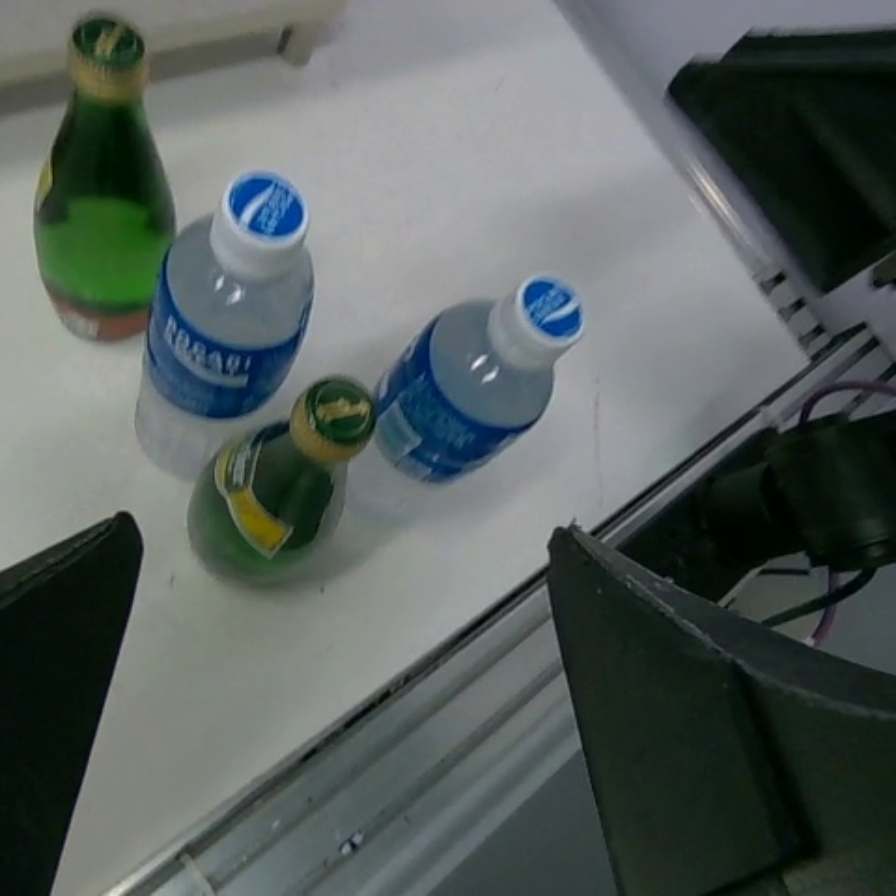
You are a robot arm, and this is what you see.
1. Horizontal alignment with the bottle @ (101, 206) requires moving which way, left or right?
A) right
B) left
B)
